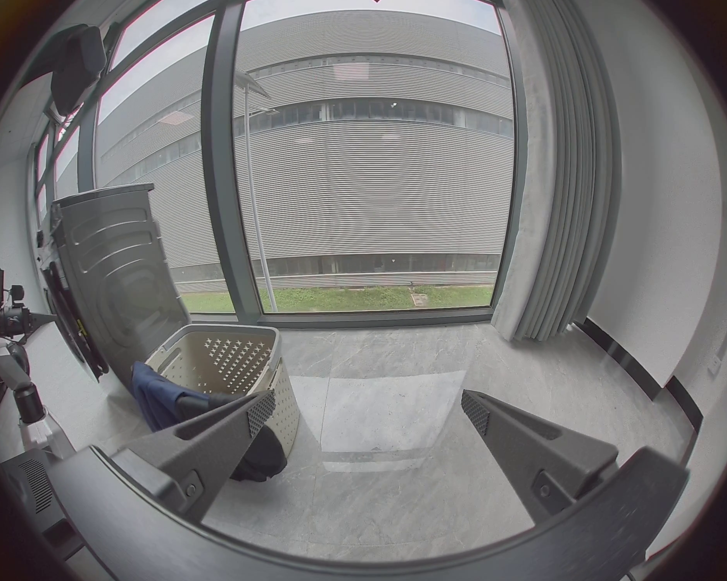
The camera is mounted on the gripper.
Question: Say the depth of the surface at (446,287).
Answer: 110.0 cm

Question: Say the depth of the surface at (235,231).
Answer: 86.6 cm

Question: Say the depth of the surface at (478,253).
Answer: 101.4 cm

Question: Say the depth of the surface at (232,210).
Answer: 82.6 cm

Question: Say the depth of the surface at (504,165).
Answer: 80.3 cm

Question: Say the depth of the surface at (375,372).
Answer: 80.9 cm

